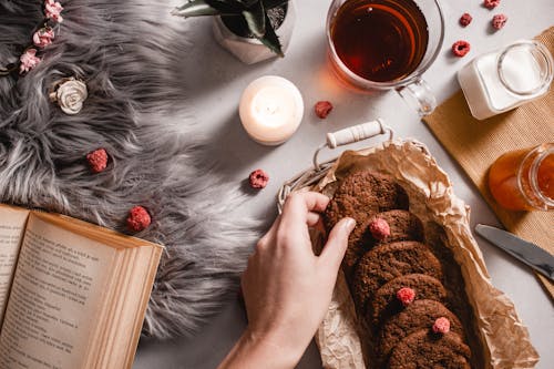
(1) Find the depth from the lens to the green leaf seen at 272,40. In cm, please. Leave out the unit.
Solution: 75.6
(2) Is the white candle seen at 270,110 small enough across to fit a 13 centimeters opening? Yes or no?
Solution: Yes.
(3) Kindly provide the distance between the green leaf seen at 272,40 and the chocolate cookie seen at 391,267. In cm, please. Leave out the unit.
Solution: 24.0
